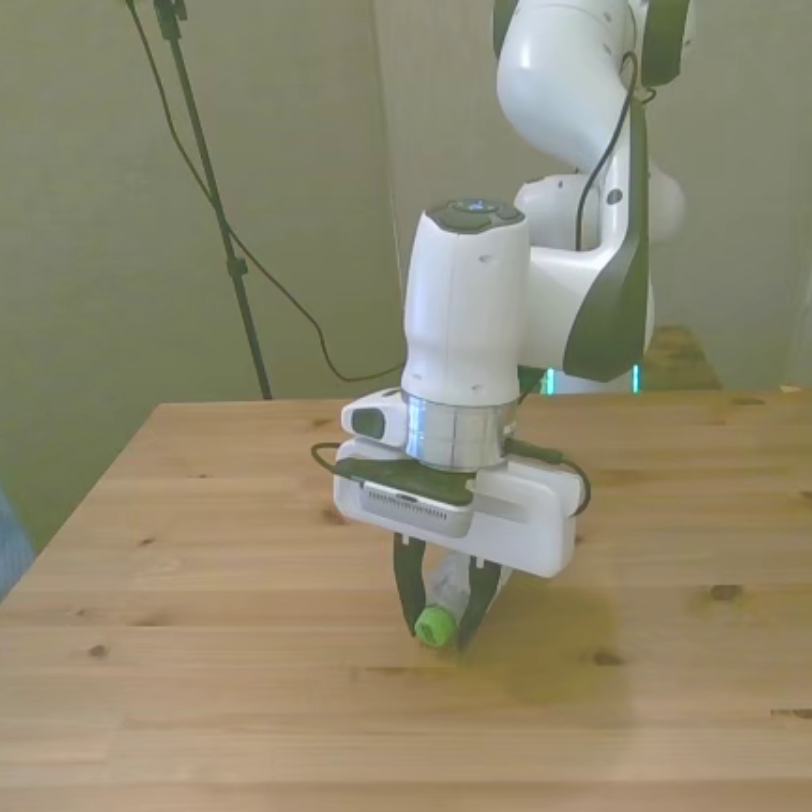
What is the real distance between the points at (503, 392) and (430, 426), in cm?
5.7
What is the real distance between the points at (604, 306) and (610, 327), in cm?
1.6
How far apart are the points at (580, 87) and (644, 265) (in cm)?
16.9
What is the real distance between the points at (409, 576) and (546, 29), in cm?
47.2
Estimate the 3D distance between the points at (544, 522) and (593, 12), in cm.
44.3
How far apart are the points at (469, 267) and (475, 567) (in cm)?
23.5
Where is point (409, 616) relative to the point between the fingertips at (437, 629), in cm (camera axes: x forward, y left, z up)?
-0.1, 2.4, 1.2
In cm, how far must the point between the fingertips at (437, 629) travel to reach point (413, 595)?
3.7
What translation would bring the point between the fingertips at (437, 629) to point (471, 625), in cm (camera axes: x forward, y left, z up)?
-3.1, -3.0, 1.1
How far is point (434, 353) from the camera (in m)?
0.50
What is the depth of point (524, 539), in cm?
54.3
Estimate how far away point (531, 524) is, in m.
0.54
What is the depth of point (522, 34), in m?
0.62
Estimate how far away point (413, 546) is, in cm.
60.2
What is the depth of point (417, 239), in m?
0.49
